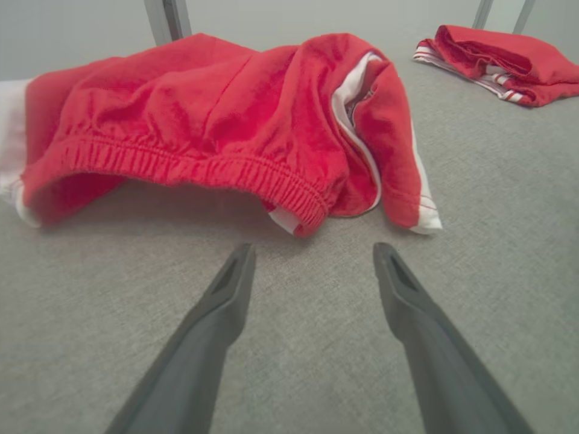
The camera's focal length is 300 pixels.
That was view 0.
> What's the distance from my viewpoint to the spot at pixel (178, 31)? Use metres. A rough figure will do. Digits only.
0.57
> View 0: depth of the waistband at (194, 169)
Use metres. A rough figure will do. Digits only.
0.13
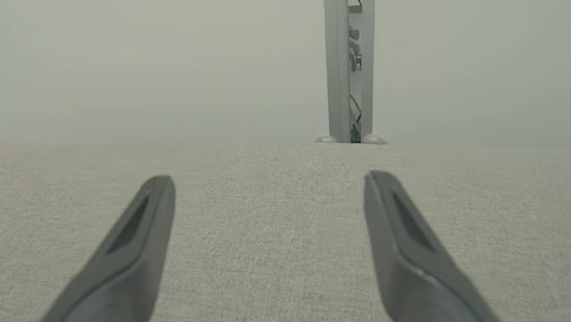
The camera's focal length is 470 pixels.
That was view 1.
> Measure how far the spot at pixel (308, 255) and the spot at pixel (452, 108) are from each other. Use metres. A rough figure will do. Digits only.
0.50
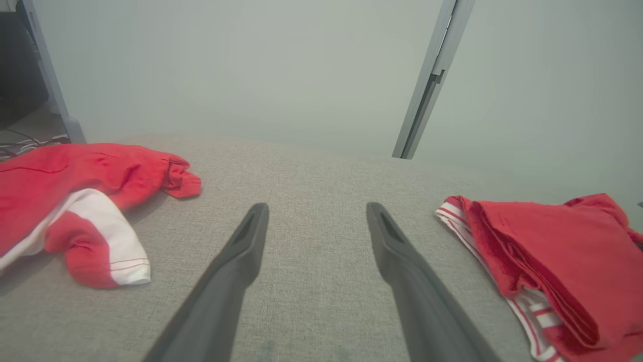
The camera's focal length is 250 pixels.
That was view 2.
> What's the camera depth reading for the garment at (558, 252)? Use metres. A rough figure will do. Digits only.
0.20
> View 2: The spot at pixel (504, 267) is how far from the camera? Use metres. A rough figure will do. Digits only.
0.20
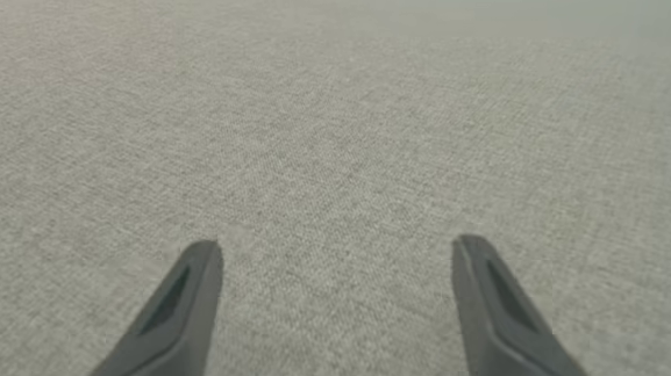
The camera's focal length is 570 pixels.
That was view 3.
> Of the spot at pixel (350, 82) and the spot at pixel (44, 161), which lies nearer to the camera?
spot at pixel (44, 161)
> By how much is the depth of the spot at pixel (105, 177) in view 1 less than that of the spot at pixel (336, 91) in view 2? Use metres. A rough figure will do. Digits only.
0.22
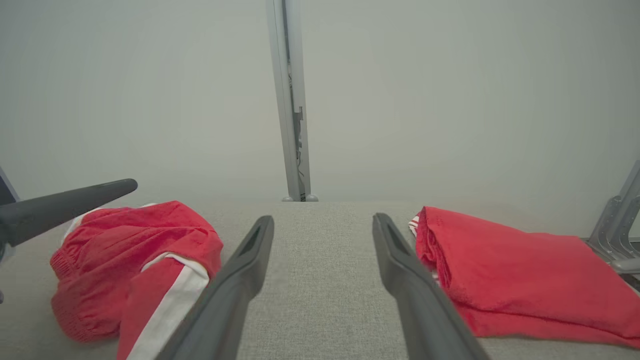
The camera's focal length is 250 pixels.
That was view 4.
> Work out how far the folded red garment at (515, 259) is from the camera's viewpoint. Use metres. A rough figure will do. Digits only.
0.23
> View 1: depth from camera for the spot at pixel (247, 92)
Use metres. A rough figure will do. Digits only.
0.77
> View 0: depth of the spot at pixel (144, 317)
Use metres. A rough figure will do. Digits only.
0.13
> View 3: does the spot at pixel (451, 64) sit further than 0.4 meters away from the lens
No.
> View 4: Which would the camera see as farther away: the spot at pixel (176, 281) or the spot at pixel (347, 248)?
spot at pixel (347, 248)
